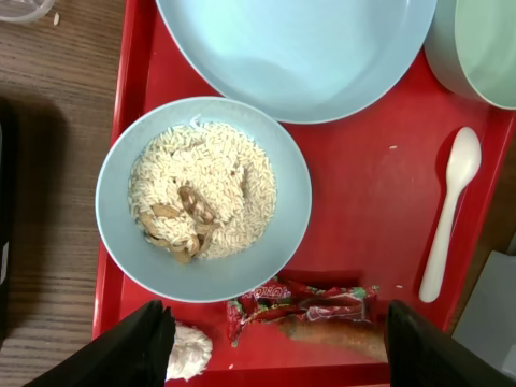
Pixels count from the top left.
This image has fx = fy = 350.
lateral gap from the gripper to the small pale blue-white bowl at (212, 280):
4.2 cm left
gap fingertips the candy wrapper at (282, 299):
17.9 cm
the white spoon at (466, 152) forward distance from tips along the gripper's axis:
20.5 cm
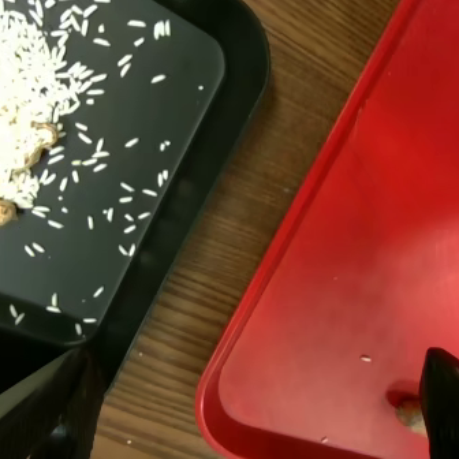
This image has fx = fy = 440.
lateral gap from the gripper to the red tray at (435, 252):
10.1 cm right
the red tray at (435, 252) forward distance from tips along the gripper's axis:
15.1 cm
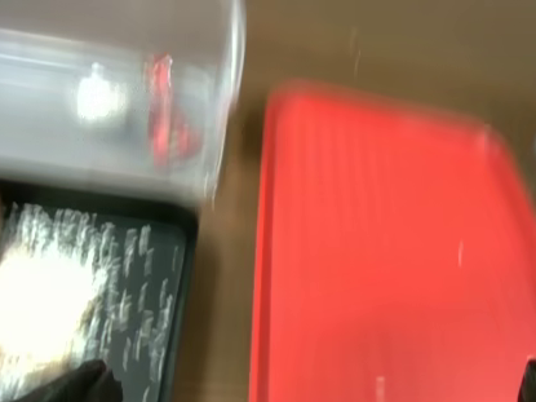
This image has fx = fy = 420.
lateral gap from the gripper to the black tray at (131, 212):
14.7 cm left
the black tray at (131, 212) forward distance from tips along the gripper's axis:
22.9 cm
